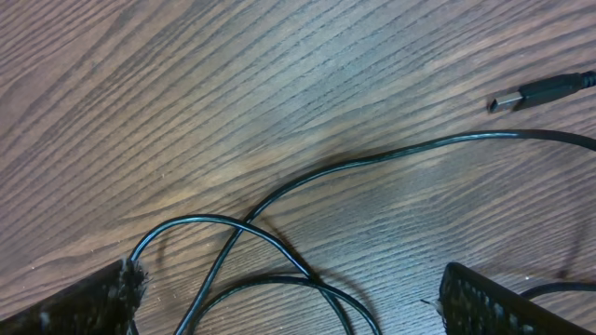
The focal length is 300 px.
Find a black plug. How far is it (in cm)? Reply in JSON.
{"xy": [541, 92], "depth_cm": 16.2}
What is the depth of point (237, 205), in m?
0.200
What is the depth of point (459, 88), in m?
0.172
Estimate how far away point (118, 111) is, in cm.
20.3
